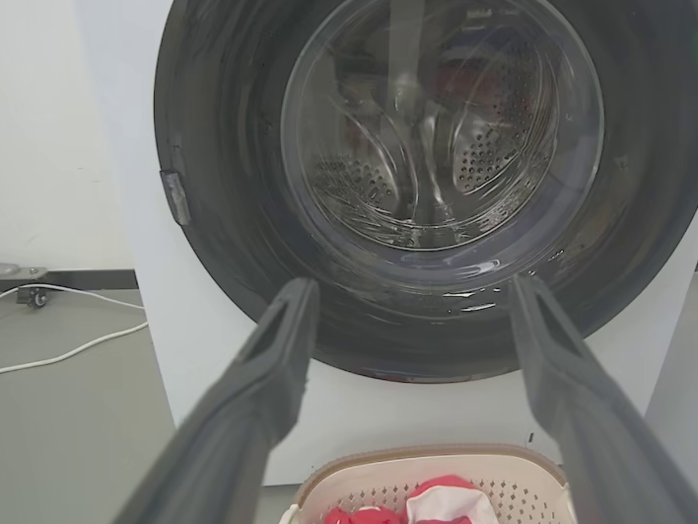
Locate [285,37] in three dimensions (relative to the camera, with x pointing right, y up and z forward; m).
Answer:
(-0.052, 0.186, 0.411)

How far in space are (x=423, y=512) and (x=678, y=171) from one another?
449 millimetres

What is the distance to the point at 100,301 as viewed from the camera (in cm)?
118.3

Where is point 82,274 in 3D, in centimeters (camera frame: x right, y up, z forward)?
(-60.4, -2.9, 121.4)

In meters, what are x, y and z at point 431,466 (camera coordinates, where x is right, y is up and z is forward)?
(0.094, -0.237, 0.551)

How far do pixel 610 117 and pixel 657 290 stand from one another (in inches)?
9.02

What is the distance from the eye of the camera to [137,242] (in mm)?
500

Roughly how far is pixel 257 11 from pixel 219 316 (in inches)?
11.83

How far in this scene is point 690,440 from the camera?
0.697 meters

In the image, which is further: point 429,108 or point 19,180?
point 19,180

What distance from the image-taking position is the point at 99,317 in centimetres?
112.4

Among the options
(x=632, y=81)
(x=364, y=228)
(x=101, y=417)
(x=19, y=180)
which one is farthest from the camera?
(x=19, y=180)

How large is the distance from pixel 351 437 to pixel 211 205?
0.341 m

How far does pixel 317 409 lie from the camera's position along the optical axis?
593 millimetres

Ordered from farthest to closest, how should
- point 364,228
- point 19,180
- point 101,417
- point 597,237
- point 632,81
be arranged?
point 19,180 > point 101,417 > point 364,228 > point 597,237 > point 632,81

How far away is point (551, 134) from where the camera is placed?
0.463 m

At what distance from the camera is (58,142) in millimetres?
1065

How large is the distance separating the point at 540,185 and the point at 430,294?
17.0 centimetres

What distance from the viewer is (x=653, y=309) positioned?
519 millimetres

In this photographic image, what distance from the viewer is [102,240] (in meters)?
1.174

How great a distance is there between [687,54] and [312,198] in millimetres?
368

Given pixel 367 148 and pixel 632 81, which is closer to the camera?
pixel 632 81
